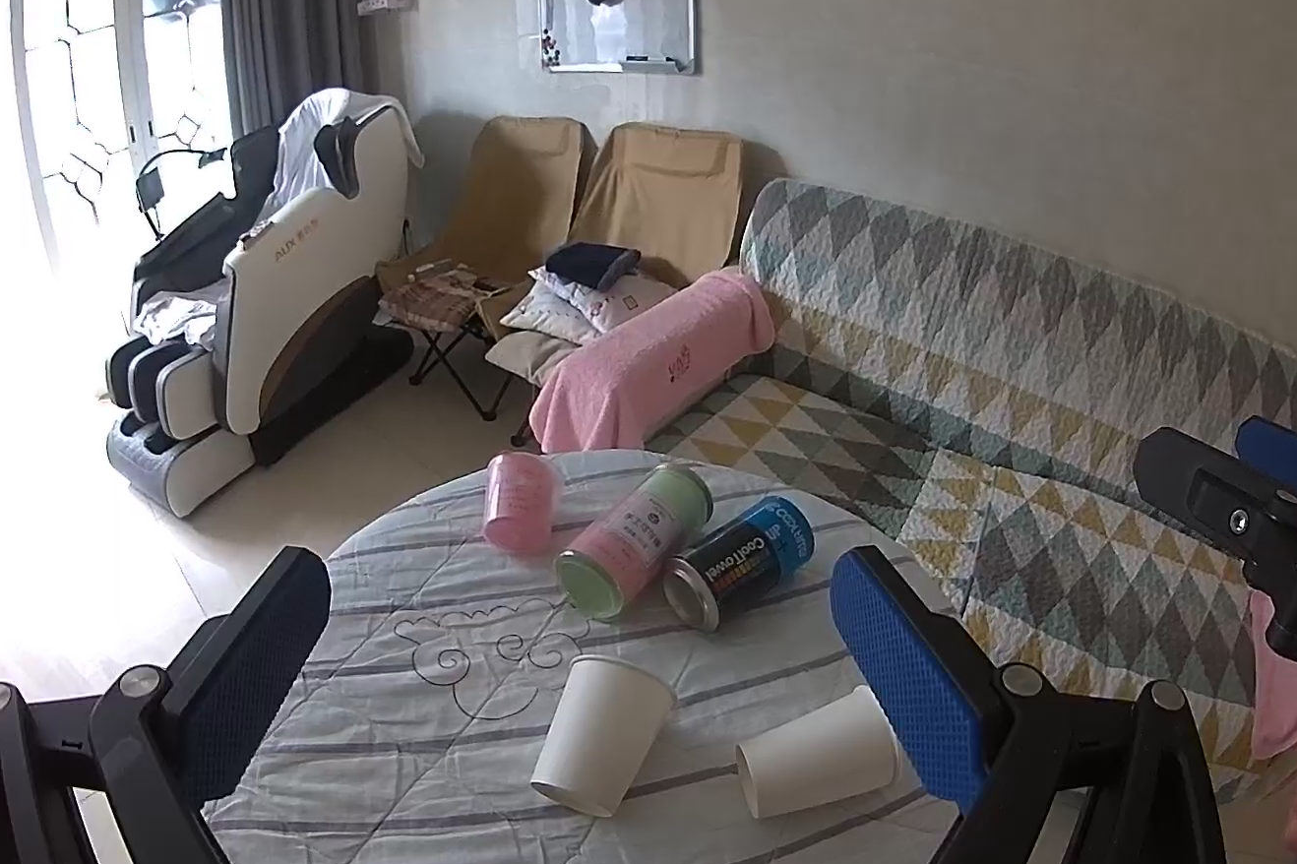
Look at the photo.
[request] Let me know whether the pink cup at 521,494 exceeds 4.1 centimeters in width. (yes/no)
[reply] yes
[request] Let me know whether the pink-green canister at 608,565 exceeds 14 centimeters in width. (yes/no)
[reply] no
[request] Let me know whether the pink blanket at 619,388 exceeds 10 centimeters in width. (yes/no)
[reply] yes
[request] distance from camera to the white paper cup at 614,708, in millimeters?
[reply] ~307 millimeters
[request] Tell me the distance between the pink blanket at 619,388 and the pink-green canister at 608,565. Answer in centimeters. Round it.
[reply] ~64 centimeters
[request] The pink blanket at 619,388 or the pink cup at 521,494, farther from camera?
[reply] the pink blanket
